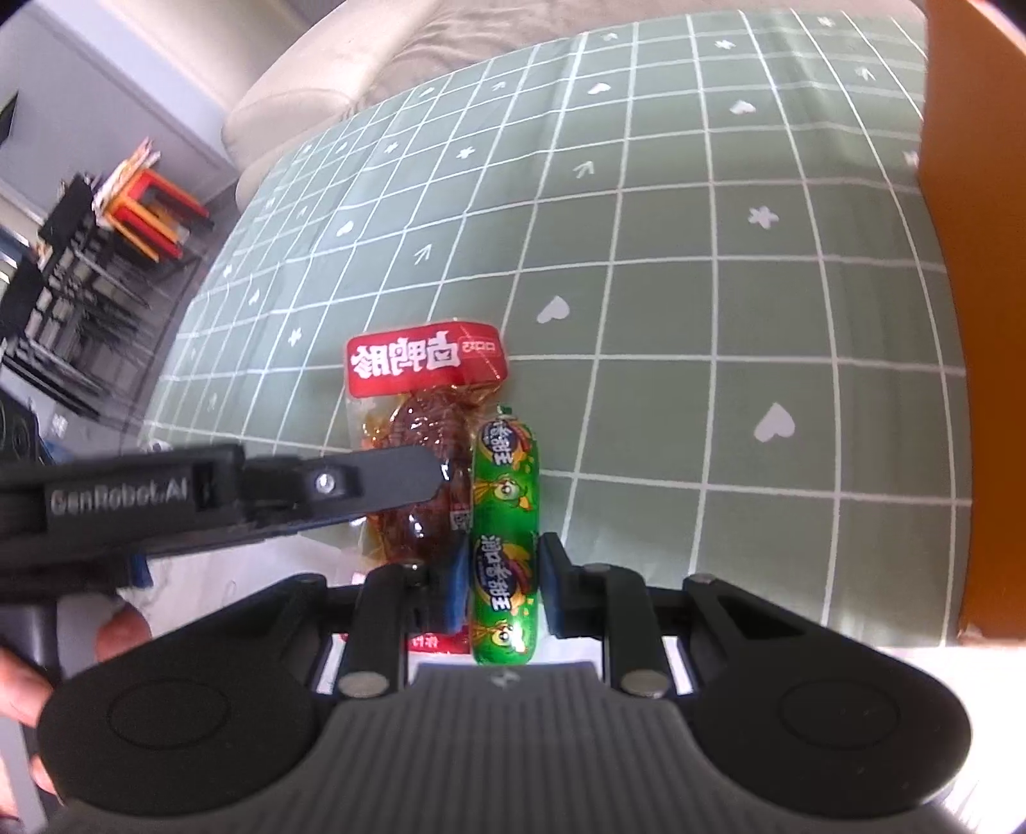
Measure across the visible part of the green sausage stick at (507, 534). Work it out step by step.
True size ≈ 1.8 cm
Opposite edges: (471, 534), (537, 535)
Apparent size = √((537 - 471)² + (535 - 534)²) = 66 px
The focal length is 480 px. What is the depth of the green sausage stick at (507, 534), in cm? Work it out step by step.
Distance from the camera = focal length · true size / apparent size = 480 · 1.8 / 66 = 13.1 cm
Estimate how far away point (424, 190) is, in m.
0.297
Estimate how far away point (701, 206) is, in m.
0.192
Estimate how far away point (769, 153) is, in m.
0.184
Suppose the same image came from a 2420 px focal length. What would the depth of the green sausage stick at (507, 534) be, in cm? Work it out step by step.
Distance from the camera = focal length · true size / apparent size = 2420 · 1.8 / 66 = 66.0 cm
